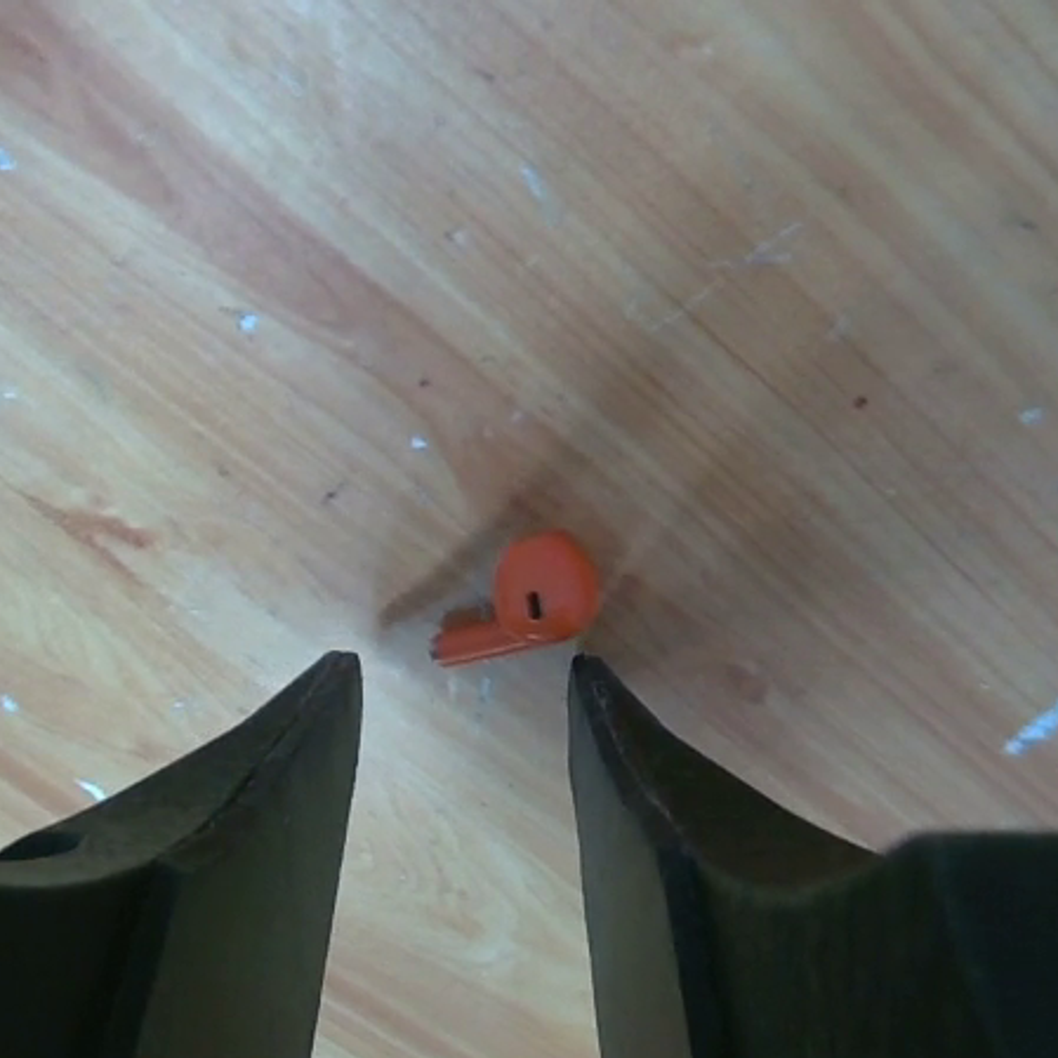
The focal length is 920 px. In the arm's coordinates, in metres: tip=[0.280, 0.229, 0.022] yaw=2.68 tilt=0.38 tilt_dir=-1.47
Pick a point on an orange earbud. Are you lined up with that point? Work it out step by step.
Orange earbud: at (547, 576)
Where the gripper would land: (467, 666)
Gap right in the picture ≈ 0.013 m
Gap up in the picture ≈ 0.021 m
Picture right, in the arm's axes = (cos(yaw), sin(yaw)) = (cos(2.68), sin(2.68)) = (-0.895, 0.445)
Picture up, in the arm's axes = (-sin(yaw), cos(yaw)) = (-0.445, -0.895)
Move = gap right × picture right + gap up × picture up = 0.013 × (-0.895, 0.445) + 0.021 × (-0.445, -0.895) = (-0.021, -0.013) m
New position = tip + move = (0.280, 0.229) + (-0.021, -0.013) = (0.259, 0.216) m
Length of the move = √((-0.021)² + (-0.013)²) = 0.025 m
Lined up (within 0.02 m)? 0.025 ≥ 0.02, so no
